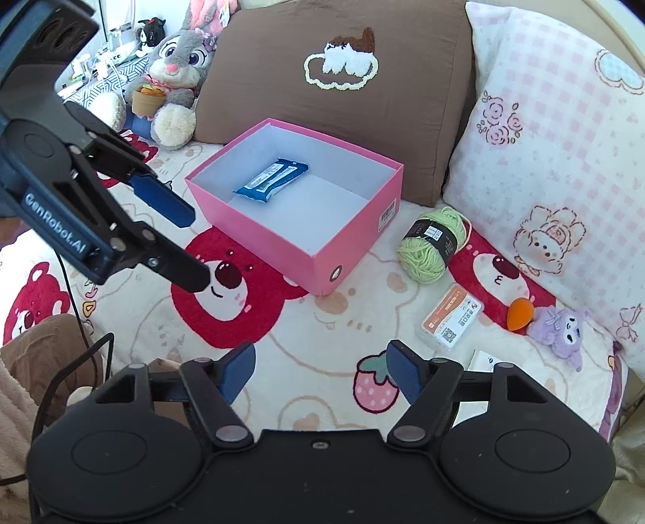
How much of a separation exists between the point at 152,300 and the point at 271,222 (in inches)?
9.47

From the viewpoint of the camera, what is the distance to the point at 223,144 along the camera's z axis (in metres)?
0.66

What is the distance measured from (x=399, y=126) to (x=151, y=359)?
512mm

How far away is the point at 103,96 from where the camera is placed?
1.664ft

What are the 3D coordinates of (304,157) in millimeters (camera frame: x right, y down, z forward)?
(-30, -231, 536)

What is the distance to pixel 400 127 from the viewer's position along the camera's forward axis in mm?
409

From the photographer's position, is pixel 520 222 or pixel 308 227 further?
pixel 308 227

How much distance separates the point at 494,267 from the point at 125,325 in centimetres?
60.2

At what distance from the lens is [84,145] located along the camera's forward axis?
0.371 ft

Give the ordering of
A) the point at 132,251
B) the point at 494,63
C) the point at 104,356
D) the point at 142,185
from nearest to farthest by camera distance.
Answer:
the point at 132,251
the point at 142,185
the point at 494,63
the point at 104,356

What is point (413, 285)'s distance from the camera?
1.394ft

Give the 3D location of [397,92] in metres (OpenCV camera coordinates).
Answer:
(0.115, -0.279, 0.376)

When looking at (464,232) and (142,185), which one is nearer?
(142,185)

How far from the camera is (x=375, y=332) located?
15.54 inches

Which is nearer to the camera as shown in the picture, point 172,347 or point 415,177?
point 172,347

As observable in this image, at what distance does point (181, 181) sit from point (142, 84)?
0.32 metres

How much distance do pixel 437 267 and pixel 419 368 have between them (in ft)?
1.03

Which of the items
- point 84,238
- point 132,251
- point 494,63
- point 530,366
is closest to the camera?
point 84,238

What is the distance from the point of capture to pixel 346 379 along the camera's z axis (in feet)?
1.19

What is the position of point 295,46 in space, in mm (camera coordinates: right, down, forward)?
(-48, -440, 439)

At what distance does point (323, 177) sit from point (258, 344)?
0.33 meters

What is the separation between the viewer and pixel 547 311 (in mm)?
348

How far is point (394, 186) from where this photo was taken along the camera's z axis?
411mm
